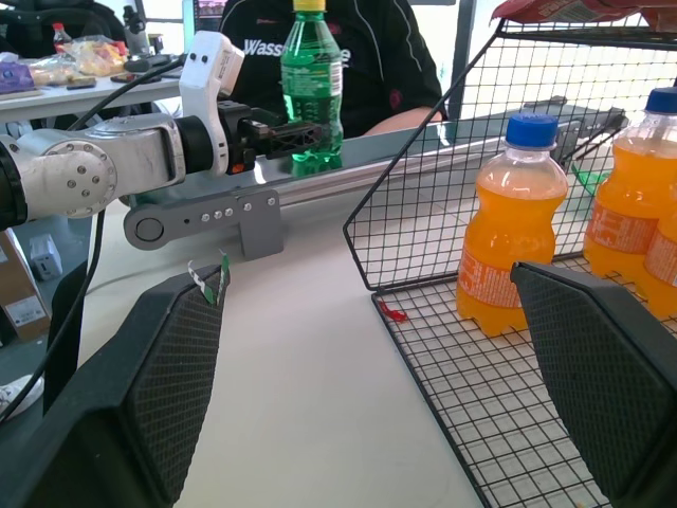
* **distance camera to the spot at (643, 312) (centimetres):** 7.0
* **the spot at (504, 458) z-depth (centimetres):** 25.1
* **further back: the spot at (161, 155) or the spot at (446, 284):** spot at (446, 284)
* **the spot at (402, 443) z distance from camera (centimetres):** 26.2
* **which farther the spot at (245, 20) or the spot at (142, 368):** spot at (245, 20)
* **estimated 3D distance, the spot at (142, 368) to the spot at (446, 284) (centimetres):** 36.5
